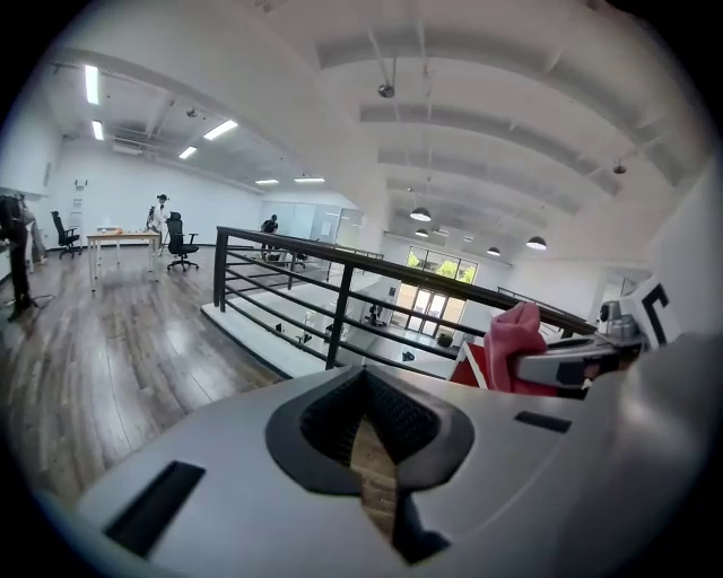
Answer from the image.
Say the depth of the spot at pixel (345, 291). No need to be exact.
103 centimetres
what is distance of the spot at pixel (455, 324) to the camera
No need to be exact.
83 centimetres
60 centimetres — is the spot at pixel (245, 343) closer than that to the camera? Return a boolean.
False
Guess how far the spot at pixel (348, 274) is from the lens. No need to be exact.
100 centimetres
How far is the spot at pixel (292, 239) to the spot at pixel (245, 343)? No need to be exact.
99 centimetres
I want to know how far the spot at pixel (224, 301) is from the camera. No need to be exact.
154 centimetres
